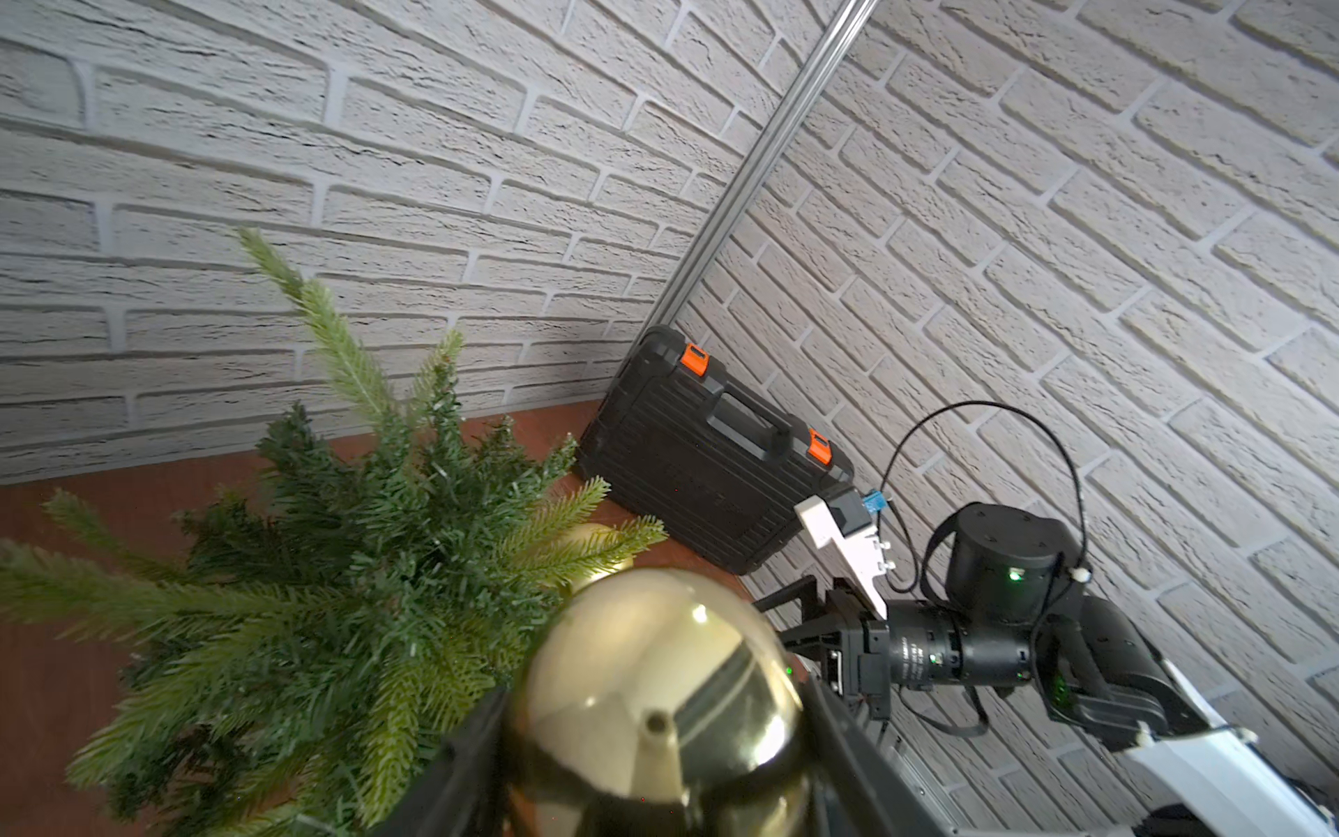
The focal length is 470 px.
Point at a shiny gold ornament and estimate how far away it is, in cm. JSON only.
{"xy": [653, 725], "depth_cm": 7.0}
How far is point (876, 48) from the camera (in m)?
0.657
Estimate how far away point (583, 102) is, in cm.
52.1
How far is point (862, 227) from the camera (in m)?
0.698
